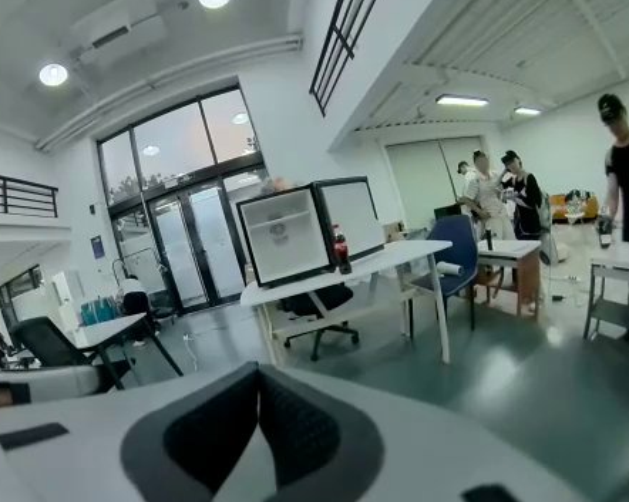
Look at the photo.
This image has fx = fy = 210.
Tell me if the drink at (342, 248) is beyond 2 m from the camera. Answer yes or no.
No
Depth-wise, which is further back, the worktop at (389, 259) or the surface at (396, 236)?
The surface at (396, 236)
